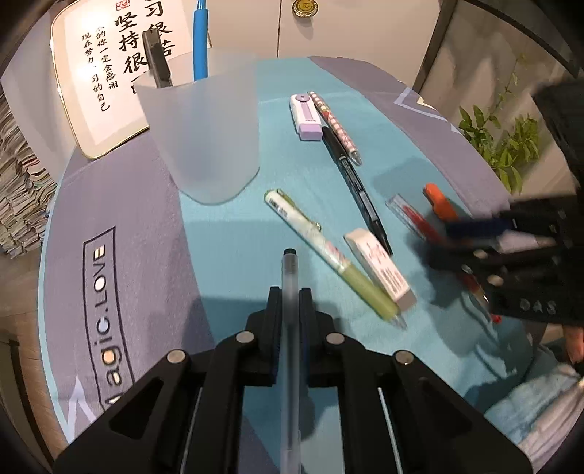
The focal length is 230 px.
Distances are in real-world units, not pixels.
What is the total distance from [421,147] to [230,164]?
213mm

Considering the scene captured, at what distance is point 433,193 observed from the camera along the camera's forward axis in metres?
0.169

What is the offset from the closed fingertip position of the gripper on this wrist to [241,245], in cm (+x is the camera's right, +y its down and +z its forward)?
(-3.3, -3.0, 1.1)

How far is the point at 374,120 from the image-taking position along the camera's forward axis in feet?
0.752

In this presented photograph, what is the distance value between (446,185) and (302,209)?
0.160m

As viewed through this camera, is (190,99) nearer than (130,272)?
Yes

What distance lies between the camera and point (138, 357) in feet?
0.321

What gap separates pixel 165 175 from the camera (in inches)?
6.53

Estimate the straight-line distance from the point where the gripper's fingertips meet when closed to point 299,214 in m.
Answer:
0.053

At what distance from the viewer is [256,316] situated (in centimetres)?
9.5

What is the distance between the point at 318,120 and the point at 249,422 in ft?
0.789

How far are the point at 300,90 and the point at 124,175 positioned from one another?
233mm

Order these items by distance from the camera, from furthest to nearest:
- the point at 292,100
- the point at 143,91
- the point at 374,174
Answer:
the point at 292,100
the point at 374,174
the point at 143,91

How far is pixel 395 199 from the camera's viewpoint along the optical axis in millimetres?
171

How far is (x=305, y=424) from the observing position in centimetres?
9.1

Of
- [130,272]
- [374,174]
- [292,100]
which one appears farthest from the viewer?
[292,100]

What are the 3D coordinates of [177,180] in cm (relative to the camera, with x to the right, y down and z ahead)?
(-8.4, -4.2, 14.3)

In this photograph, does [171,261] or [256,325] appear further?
[171,261]

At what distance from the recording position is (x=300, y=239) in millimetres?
147

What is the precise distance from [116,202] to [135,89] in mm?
110

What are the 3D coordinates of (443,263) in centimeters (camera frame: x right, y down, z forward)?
(10.4, 1.7, 12.8)

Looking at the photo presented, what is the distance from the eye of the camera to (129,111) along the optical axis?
16.8 centimetres

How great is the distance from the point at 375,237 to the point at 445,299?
0.072 meters

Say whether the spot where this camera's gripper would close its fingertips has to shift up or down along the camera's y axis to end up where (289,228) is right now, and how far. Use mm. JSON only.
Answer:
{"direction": "up", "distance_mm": 41}

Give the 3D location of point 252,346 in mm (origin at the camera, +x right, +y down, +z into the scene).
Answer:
(-15, 40, 75)

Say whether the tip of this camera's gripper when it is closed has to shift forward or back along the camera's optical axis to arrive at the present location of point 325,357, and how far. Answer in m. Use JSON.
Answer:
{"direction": "back", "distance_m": 0.059}

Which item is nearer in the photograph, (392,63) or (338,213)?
(338,213)
